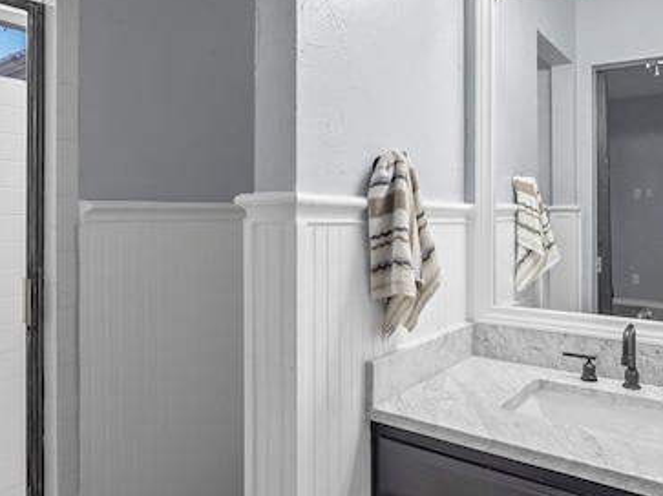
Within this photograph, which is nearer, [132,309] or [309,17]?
[309,17]

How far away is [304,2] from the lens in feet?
3.84

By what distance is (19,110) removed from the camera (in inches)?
95.6

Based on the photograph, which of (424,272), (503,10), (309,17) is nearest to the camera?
(309,17)

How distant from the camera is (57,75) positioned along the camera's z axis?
1653 millimetres

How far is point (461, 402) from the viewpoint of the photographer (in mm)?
1396

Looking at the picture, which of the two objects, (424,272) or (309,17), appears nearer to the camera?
(309,17)

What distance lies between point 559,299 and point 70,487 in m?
1.52

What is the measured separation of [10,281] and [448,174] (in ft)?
6.40

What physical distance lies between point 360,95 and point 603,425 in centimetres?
102

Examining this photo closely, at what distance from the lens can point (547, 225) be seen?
66.3 inches

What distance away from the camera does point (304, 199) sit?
118 centimetres

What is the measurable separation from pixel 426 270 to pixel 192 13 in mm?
1273

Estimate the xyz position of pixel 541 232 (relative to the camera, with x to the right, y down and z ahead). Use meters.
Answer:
(0.65, -0.05, 1.69)

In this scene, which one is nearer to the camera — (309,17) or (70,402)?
(309,17)

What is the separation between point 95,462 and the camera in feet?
5.98

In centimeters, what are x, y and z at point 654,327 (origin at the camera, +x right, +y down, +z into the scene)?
(88, 21, 148)

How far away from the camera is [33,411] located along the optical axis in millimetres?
1778

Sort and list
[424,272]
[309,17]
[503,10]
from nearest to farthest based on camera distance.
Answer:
[309,17]
[424,272]
[503,10]

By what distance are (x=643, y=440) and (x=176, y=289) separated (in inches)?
57.6

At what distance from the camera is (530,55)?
166 centimetres

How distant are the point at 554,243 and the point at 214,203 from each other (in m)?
1.19

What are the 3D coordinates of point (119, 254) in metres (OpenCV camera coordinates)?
(-0.64, 0.01, 1.84)
